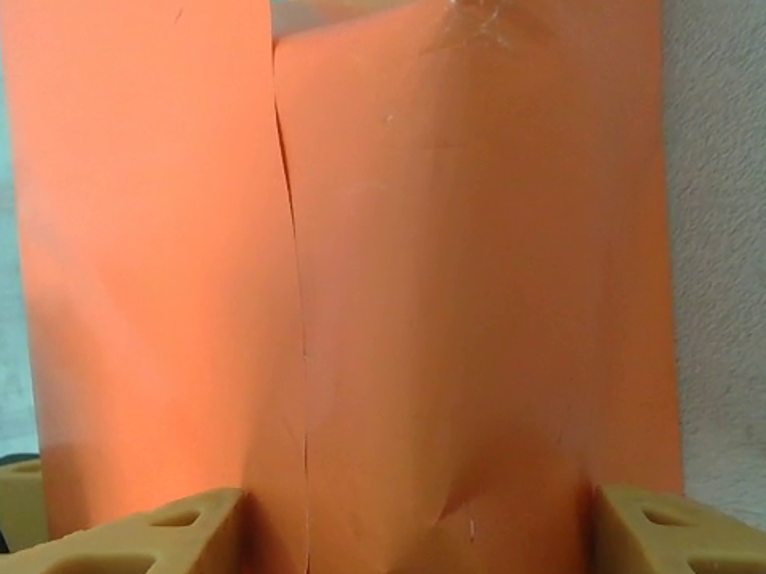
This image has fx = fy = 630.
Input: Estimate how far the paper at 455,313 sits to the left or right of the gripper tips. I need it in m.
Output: Something like 0.003 meters to the right.
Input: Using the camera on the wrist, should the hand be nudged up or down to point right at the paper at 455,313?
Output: Looks like up.
